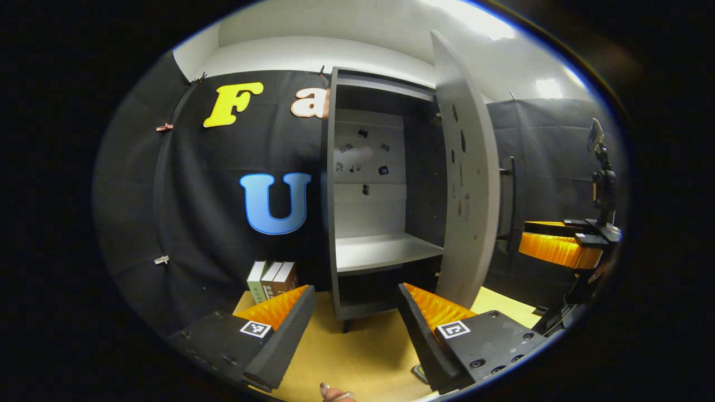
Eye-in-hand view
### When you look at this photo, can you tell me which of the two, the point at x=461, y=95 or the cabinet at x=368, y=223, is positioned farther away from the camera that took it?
cabinet at x=368, y=223

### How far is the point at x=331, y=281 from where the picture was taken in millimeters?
425

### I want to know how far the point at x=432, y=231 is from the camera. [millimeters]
594

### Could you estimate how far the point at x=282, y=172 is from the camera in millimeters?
707

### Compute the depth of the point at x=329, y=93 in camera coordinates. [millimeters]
376

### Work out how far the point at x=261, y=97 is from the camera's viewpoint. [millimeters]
621

